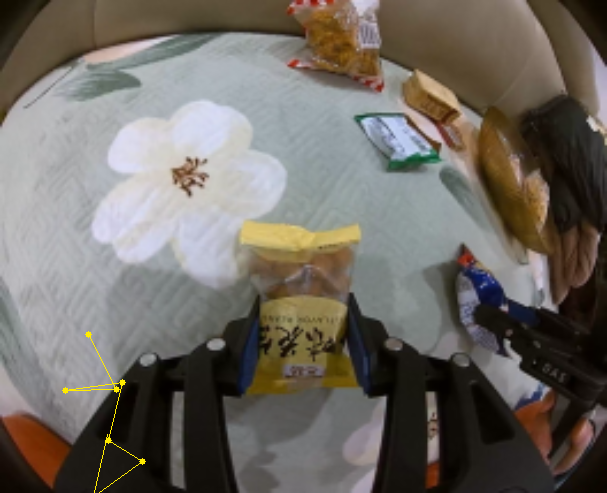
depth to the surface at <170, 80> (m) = 0.14
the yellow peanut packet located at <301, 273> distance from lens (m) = 0.10
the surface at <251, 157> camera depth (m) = 0.15
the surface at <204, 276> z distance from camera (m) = 0.12
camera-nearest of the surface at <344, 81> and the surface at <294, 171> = surface at <294, 171>
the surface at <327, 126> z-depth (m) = 0.18
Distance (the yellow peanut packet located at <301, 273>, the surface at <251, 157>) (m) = 0.09
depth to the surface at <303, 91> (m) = 0.19
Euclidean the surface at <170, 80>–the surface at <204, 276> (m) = 0.17
